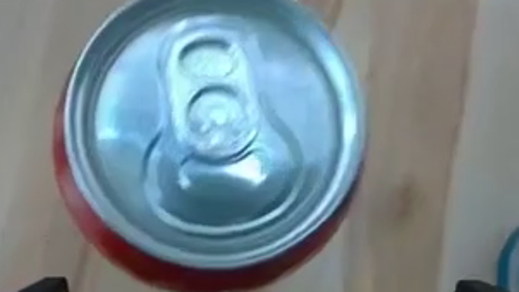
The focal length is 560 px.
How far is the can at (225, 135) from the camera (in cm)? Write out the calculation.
Physical size ≈ 5.7 cm
Opposite edges: (54, 135), (363, 135)
Size in the image = 363 − 54 = 309 px
Distance from the camera = focal length × physical size / size in the image = 560 × 5.7 / 309 = 10.3 cm
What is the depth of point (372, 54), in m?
0.233
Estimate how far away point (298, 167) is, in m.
0.101
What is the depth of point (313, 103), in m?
0.103
